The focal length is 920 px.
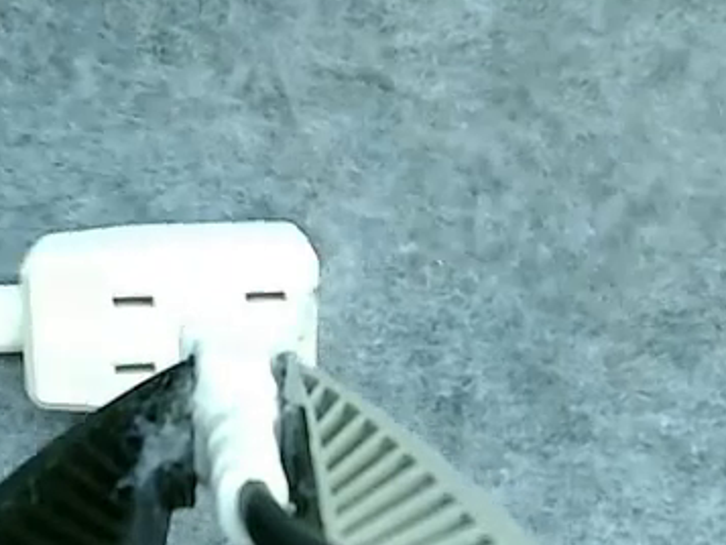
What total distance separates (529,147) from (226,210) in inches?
2.35

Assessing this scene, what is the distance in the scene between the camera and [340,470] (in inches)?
4.19

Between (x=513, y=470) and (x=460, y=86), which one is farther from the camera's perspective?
(x=513, y=470)

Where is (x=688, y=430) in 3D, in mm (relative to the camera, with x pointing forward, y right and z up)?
(210, 70, -34)

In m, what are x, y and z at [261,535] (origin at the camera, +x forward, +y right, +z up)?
(0.092, -0.010, -0.026)

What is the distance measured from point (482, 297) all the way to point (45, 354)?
86 mm

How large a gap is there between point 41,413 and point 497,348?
90 millimetres

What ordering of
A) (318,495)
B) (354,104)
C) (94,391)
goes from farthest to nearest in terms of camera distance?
(354,104)
(94,391)
(318,495)

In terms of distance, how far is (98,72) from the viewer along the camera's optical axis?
155 mm

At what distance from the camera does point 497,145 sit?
179 mm

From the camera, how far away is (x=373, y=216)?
0.576 ft

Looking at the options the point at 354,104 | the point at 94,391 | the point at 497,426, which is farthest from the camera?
the point at 497,426

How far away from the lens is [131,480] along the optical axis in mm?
105

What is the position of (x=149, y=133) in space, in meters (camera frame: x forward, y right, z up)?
(0.160, -0.038, 0.025)

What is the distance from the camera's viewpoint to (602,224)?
0.189 m

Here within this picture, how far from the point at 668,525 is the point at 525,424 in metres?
0.045

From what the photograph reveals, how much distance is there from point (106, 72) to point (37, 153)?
19mm

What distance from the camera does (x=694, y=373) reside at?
0.675ft

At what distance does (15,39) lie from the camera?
0.150 meters

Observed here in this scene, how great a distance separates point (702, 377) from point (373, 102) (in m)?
0.096

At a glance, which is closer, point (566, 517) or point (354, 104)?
point (354, 104)

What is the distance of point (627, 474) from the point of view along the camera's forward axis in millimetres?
208

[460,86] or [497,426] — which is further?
[497,426]
